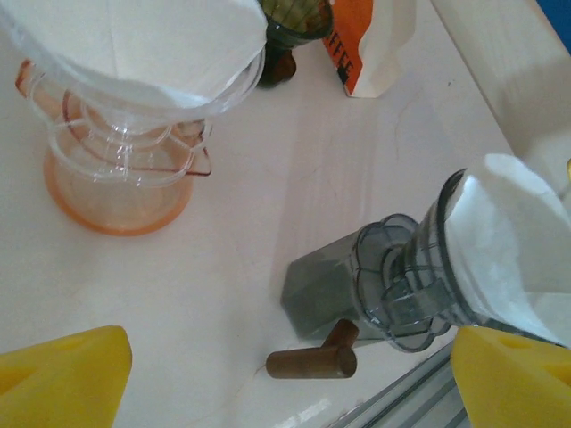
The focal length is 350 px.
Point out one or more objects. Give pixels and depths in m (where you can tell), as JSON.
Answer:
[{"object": "orange-based dripper", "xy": [116, 178], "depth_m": 0.193}, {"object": "grey glass dripper", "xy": [401, 285]}, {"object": "orange-and-white coffee bag", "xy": [370, 45], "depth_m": 0.407}, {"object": "dark green cup", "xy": [294, 18], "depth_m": 0.376}, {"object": "brown wooden handle", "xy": [312, 361], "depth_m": 0.223}]

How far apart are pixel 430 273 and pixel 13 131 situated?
297 mm

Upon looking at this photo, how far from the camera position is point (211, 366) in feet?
0.85

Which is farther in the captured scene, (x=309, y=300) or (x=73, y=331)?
(x=309, y=300)

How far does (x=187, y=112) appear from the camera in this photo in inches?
5.14

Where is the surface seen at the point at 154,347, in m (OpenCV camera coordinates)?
(-0.093, 0.095, 0.247)

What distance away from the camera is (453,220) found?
0.551 ft

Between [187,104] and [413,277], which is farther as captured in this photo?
[413,277]

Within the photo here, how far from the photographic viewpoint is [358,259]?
23.4 cm

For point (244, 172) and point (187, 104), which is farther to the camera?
point (244, 172)

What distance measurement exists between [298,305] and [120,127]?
0.618ft

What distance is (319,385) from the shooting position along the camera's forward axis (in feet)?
0.97

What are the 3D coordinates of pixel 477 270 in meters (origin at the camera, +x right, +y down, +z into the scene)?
(0.090, 0.027, 0.163)

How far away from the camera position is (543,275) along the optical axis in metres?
0.16

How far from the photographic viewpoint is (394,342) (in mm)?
224

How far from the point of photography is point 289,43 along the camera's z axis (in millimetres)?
337

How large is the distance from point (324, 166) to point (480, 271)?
0.810 feet

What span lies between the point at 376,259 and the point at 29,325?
0.747 ft
